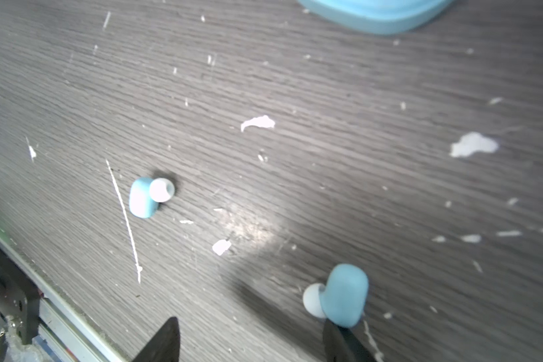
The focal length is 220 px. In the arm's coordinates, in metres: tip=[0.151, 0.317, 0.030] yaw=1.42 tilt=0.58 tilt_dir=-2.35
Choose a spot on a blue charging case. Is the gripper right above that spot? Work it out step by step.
Blue charging case: pixel (379, 17)
Going straight down, the gripper lands at: (268, 305)
Offset right in the picture ≈ 0.041 m
Offset up in the picture ≈ 0.102 m
Picture right, in the arm's axes = (cos(yaw), sin(yaw)) = (cos(1.42), sin(1.42)) = (0.150, 0.989)
Picture up, in the arm's axes = (-sin(yaw), cos(yaw)) = (-0.989, 0.150)
Move = offset right · picture right + offset up · picture up = 0.041 · (0.150, 0.989) + 0.102 · (-0.989, 0.150) = (-0.095, 0.056) m
Goal = tip + move = (0.151, 0.317) + (-0.095, 0.056) = (0.056, 0.373) m
Length of the move = √((-0.095)² + 0.056²) = 0.110 m
Lined up (within 0.02 m)? 0.110 ≥ 0.02, so no
